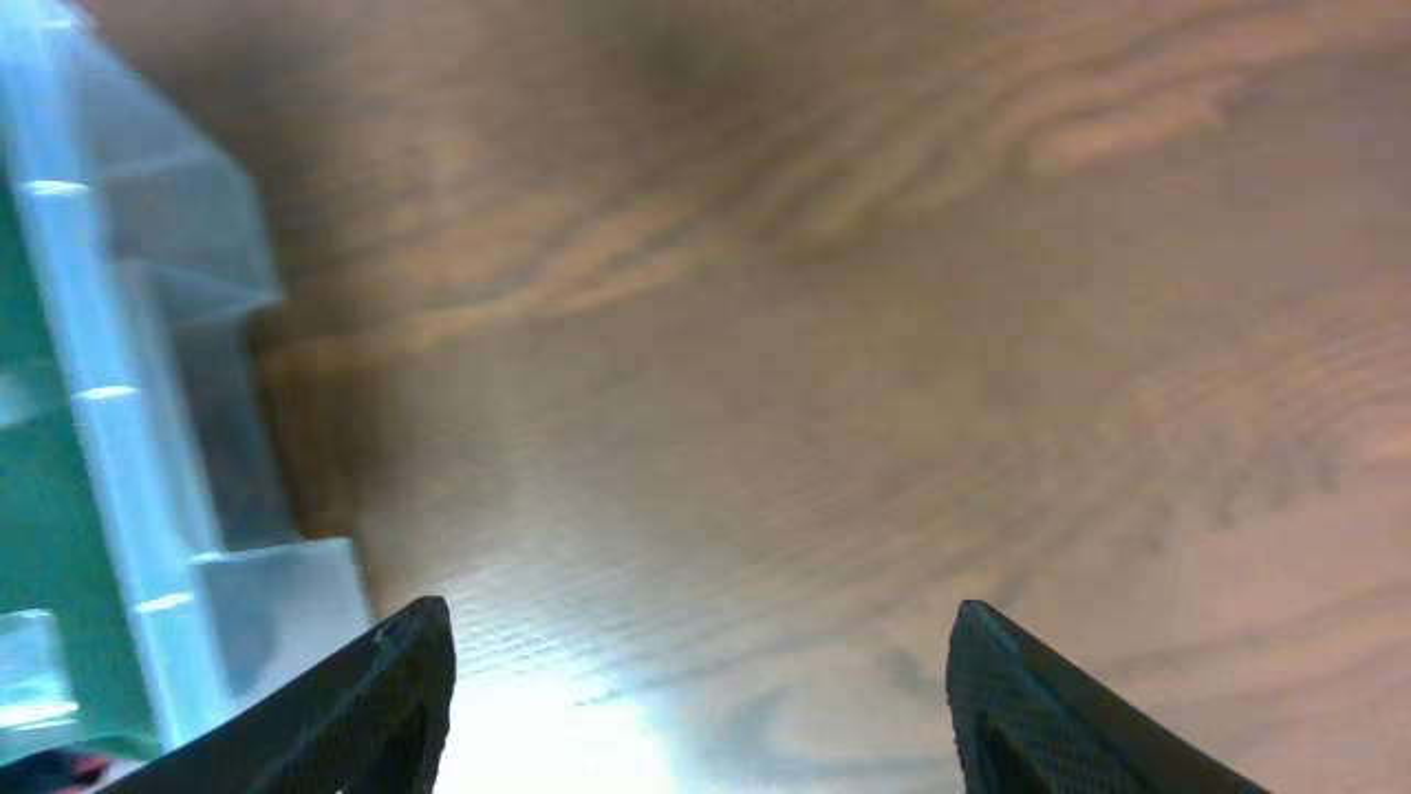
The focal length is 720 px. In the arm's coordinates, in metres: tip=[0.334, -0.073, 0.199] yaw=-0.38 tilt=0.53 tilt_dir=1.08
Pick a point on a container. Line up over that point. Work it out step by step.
Container: at (155, 444)
Where the gripper would land: (669, 524)
Offset right in the picture ≈ -0.128 m
Offset up in the picture ≈ 0.030 m
Picture right, in the arm's axes = (cos(yaw), sin(yaw)) = (cos(-0.38), sin(-0.38)) = (0.929, -0.371)
Picture up, in the arm's axes = (-sin(yaw), cos(yaw)) = (0.371, 0.929)
Move = offset right × picture right + offset up × picture up = -0.128 × (0.929, -0.371) + 0.030 × (0.371, 0.929) = (-0.108, 0.075) m
New position = tip + move = (0.334, -0.073) + (-0.108, 0.075) = (0.226, 0.002) m
Length of the move = √((-0.108)² + 0.075²) = 0.131 m
Lined up before moving (within 0.02 m)? 0.131 ≥ 0.02, so no
